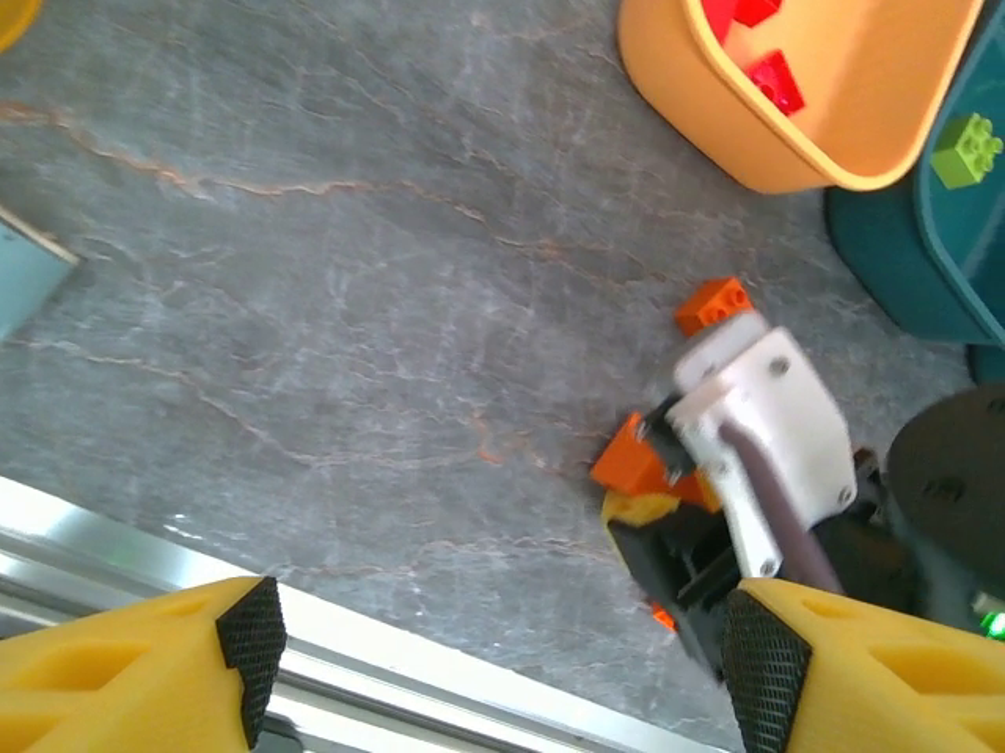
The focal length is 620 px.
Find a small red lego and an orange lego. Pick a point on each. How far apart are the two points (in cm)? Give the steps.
Small red lego: pixel (770, 74), depth ~ 30.8 cm
Orange lego: pixel (719, 297), depth ~ 31.2 cm
Difference across the image ~ 11.5 cm
Depth difference = 31.2 - 30.8 = 0.4 cm
Total distance = sqrt(difference across the image**2 + depth difference**2) = sqrt(11.5**2 + 0.4**2) = 11.5 cm
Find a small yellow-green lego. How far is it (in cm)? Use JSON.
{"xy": [968, 148], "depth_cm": 38.0}
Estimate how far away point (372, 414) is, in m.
0.263
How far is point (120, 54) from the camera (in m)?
0.221
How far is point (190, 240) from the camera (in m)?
0.232
